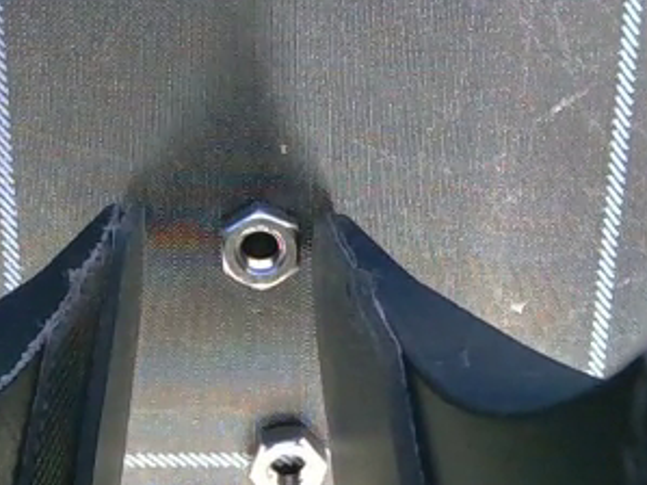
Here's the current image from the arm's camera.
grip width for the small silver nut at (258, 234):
0.5 inches
